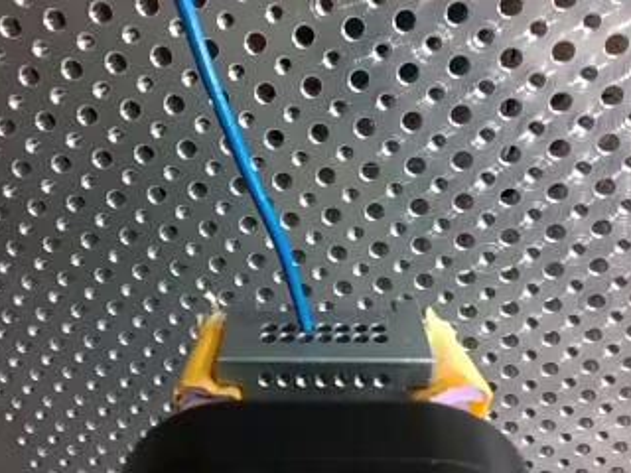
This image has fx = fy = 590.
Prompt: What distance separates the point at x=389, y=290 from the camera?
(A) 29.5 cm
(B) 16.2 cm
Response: (A)

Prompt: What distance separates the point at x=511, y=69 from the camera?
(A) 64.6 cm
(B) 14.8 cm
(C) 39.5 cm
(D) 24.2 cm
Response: (D)

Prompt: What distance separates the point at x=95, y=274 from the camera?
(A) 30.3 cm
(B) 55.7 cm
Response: (A)

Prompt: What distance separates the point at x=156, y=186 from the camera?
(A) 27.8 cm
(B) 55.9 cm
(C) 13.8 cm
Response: (A)

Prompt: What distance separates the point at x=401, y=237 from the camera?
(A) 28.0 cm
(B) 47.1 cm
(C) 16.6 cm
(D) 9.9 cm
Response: (A)

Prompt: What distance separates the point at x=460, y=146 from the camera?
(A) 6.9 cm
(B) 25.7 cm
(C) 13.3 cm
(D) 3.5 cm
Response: (B)

